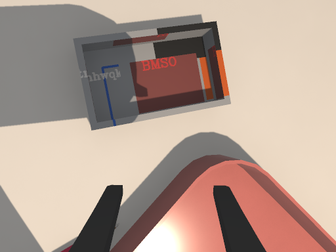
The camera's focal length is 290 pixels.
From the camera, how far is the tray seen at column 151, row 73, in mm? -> 219 millimetres
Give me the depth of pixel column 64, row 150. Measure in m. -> 0.209 metres
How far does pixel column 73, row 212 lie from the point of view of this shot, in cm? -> 21.0 centimetres
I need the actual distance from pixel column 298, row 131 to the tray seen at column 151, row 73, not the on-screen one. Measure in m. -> 0.136 metres
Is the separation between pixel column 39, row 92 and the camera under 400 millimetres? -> yes
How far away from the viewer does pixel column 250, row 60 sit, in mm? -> 241 millimetres
